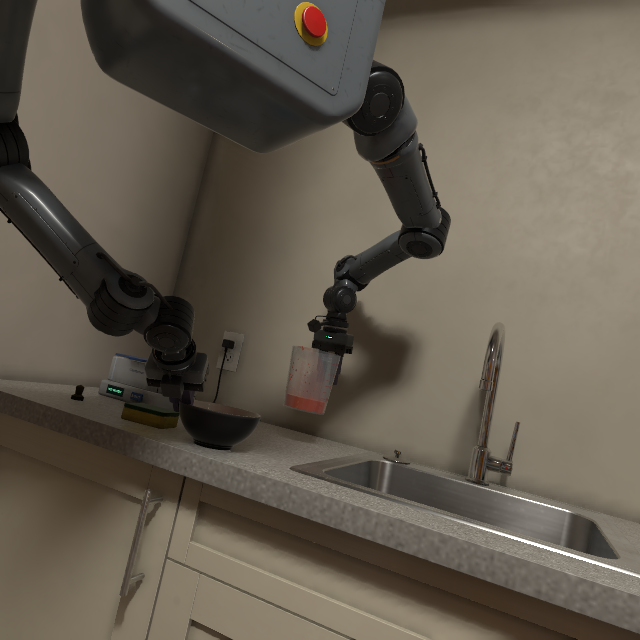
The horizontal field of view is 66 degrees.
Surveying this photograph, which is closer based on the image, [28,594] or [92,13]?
[92,13]

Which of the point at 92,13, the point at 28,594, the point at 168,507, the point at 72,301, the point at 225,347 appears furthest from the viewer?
the point at 225,347

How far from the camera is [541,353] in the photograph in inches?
47.35

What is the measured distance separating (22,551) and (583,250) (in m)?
1.393

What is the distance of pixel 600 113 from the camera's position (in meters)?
1.256

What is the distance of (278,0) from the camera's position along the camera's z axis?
54.8 cm

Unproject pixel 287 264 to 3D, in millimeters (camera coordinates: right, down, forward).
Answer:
(-100, -171, 1524)

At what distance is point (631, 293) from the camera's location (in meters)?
1.154

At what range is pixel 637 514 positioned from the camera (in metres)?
1.070

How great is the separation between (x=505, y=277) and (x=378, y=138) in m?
0.629

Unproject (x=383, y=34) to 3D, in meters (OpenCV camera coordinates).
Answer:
(0.199, -0.894, 1.550)

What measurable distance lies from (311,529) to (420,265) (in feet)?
2.709

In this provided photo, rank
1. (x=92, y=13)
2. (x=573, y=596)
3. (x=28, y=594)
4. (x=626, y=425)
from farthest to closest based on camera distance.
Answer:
(x=626, y=425), (x=28, y=594), (x=573, y=596), (x=92, y=13)

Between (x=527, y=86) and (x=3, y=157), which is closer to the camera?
(x=3, y=157)

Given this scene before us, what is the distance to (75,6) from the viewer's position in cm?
121.2

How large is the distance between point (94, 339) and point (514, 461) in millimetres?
1164

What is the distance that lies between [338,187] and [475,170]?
15.74 inches

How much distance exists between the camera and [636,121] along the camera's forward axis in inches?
48.05

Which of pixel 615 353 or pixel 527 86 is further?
pixel 527 86

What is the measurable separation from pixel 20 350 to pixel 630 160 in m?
1.563

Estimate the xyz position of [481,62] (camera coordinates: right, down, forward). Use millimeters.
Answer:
(459, -732, 1406)

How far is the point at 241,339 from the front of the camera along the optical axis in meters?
1.529

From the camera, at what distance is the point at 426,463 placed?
1.256 metres
